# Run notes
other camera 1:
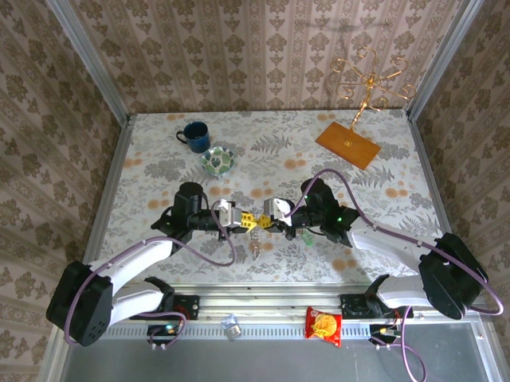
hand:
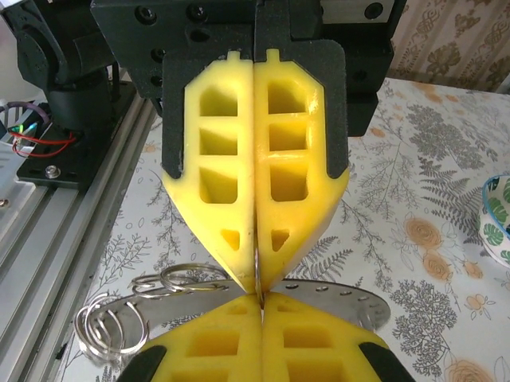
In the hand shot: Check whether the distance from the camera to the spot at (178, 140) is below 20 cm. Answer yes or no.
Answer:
yes
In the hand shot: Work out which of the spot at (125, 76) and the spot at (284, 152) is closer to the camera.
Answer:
spot at (284, 152)
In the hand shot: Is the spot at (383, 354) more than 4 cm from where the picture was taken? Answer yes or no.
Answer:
yes
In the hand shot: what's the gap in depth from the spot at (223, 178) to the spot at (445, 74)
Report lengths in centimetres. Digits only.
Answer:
57
